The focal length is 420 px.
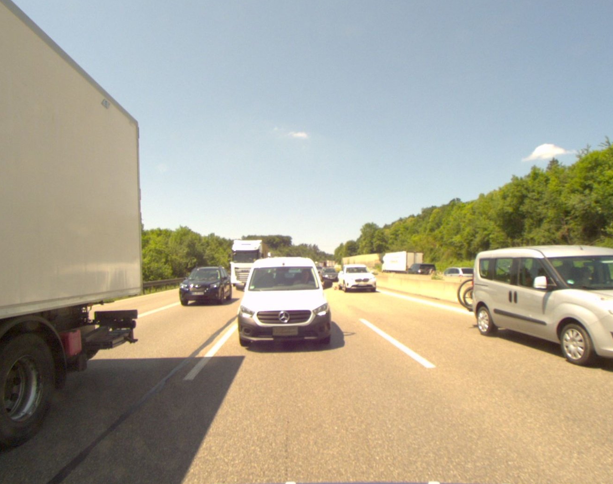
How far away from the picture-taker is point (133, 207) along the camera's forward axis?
658 centimetres

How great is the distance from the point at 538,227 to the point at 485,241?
1341 cm

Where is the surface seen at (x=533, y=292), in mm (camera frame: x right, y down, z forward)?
(3621, 841, 6894)

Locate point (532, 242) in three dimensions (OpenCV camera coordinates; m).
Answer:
(34.93, 0.43, 67.54)

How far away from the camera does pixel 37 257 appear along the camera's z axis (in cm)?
397

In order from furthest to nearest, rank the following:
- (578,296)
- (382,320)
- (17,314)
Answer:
(382,320) → (578,296) → (17,314)

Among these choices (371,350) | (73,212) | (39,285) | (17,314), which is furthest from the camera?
(371,350)

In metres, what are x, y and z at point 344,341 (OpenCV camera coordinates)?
(0.83, 2.25, 9.34)

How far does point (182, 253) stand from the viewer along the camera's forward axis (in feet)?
207

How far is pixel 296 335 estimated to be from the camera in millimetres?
7779

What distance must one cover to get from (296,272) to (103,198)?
181 inches

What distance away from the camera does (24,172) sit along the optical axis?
152 inches

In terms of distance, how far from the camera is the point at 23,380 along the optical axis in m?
3.74

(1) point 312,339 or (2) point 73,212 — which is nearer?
(2) point 73,212

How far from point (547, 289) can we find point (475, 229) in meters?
77.2

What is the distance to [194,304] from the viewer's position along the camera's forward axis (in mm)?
19874

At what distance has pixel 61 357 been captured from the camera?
443 cm

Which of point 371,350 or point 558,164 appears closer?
point 371,350

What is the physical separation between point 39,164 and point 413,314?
40.5ft

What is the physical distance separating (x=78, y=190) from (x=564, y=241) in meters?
64.4

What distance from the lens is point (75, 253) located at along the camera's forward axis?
469 centimetres

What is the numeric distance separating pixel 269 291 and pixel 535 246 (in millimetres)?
63973

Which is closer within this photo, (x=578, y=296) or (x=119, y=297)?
(x=119, y=297)
